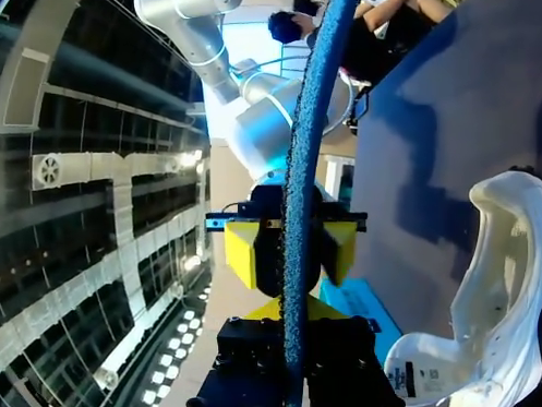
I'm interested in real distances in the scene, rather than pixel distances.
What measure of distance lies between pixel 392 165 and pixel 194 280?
794.6 cm

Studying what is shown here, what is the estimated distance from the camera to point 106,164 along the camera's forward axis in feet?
13.300

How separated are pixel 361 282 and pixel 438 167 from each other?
0.435 m

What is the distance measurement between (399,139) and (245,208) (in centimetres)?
47.8

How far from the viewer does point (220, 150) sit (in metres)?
2.283

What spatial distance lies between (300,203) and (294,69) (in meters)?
2.108

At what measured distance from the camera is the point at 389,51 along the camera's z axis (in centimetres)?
88.0

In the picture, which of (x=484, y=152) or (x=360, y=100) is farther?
(x=360, y=100)

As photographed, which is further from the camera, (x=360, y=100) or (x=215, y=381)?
(x=360, y=100)

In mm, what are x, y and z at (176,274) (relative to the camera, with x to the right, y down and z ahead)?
(-3075, 2223, 6708)

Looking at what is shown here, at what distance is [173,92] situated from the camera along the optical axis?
585.0cm

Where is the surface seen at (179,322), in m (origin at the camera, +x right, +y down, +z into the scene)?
(-2.893, 3.574, 6.001)

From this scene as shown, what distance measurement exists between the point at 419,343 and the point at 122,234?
5785 mm

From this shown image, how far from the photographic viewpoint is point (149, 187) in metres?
5.544

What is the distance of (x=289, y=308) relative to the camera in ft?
0.220

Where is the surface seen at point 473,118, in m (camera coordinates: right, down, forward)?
(0.289, -0.128, 0.221)

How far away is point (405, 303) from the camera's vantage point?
38.3 centimetres

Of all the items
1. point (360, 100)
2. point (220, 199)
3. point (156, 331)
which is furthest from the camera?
point (156, 331)

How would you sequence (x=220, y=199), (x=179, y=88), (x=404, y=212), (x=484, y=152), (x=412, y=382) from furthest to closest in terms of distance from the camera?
(x=179, y=88)
(x=220, y=199)
(x=404, y=212)
(x=484, y=152)
(x=412, y=382)

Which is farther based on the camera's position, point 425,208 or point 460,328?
point 425,208

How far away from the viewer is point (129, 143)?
183.66 inches

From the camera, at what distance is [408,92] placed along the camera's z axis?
43.2cm

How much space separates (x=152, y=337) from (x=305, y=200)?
7.109 meters
